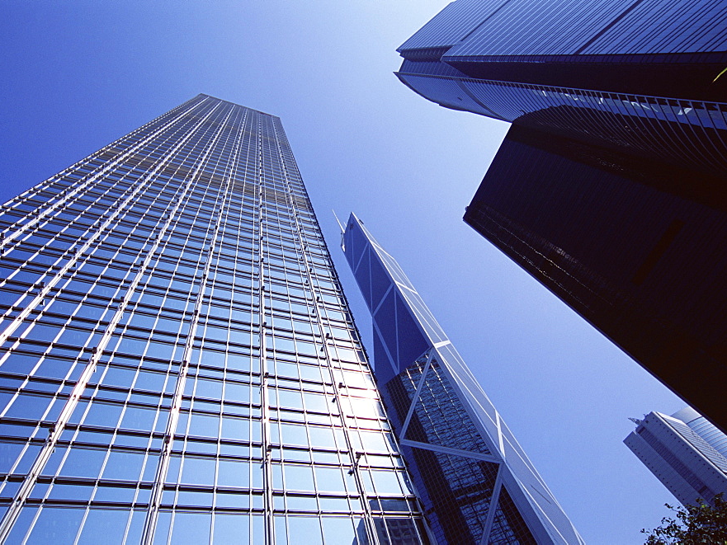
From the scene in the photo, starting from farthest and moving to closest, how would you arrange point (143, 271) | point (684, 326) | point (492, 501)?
point (492, 501) > point (684, 326) > point (143, 271)

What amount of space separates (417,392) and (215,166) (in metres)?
40.9

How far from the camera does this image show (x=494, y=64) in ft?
177

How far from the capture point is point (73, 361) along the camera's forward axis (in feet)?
52.7

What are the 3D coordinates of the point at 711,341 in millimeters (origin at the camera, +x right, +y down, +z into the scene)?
(29353, 5851, 37516)

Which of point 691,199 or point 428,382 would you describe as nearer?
point 691,199

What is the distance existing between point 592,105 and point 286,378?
128 ft

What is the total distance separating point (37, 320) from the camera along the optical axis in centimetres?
1720

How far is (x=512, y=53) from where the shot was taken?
5120cm

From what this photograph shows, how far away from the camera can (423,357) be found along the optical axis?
224 ft

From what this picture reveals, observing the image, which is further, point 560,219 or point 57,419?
point 560,219

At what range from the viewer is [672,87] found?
106ft

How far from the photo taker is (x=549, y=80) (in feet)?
149

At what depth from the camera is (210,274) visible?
25.9m

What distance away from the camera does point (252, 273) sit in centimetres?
2773

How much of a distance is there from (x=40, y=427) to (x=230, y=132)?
64.6 meters

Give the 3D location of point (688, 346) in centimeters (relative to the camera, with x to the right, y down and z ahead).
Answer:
(2863, 655, 3916)

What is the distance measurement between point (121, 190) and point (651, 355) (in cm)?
4910

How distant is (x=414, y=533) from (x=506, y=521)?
37.6 meters

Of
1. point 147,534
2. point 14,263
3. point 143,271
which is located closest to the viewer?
point 147,534

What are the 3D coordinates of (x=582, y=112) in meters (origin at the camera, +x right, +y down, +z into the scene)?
(21.94, -16.08, 44.45)

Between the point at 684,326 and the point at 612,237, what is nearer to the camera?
the point at 684,326

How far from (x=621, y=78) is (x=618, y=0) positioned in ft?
49.0
